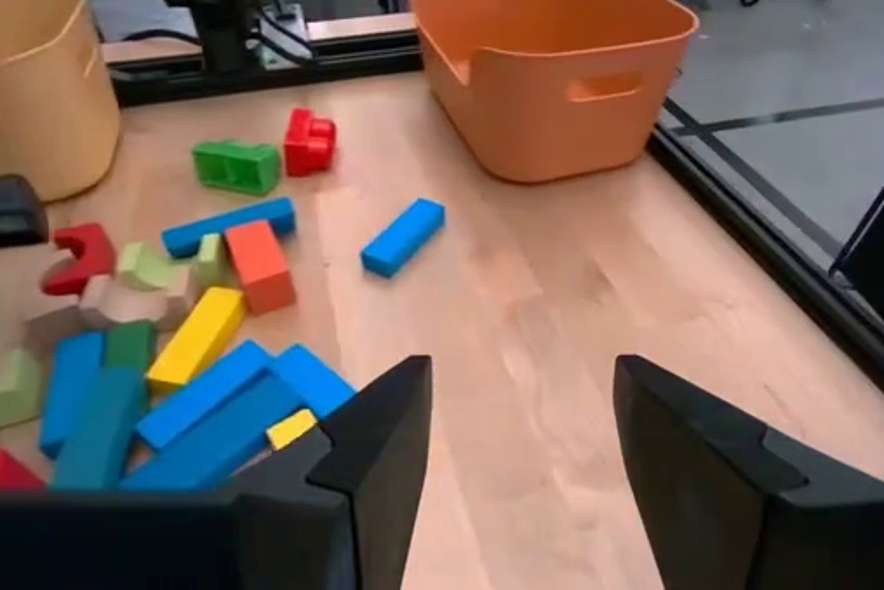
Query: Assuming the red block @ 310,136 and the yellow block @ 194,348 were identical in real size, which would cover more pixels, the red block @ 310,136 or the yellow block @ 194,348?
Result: the yellow block
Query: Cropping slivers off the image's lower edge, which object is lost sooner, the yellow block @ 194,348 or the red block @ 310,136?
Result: the yellow block
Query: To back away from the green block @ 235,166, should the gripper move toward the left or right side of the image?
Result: right
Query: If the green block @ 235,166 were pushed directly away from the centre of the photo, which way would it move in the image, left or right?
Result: left
